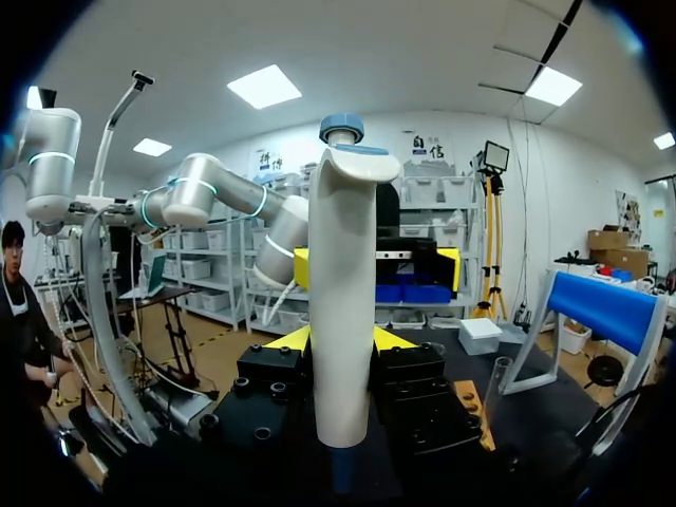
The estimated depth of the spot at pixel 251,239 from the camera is 2.53 meters.
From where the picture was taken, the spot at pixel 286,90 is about 1.82 meters away.
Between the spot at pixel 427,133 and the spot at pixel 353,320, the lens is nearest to the spot at pixel 353,320.
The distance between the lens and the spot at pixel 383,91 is 1.91 meters.
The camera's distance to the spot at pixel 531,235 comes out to 1.92 meters.
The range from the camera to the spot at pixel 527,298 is 1.93 meters.
